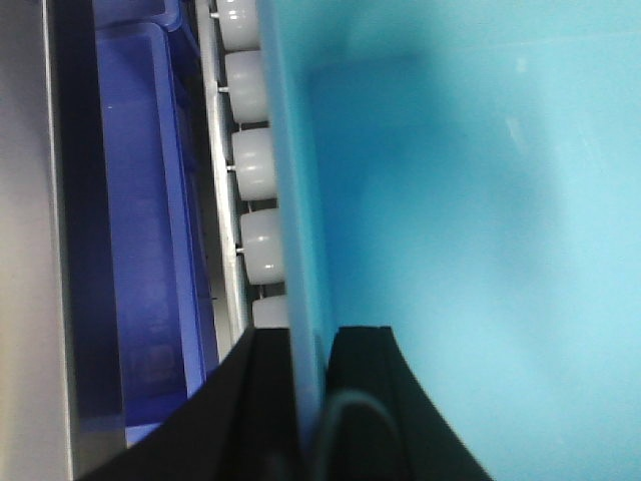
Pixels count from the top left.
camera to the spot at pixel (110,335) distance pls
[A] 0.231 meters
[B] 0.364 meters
A

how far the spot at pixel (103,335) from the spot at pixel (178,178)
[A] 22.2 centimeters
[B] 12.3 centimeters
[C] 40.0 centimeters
C

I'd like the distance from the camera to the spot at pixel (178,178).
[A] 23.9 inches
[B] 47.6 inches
A

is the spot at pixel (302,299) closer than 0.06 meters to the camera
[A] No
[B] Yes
A

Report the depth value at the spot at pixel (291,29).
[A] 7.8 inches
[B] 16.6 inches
A

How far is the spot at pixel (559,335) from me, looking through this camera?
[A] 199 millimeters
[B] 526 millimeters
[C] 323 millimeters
A

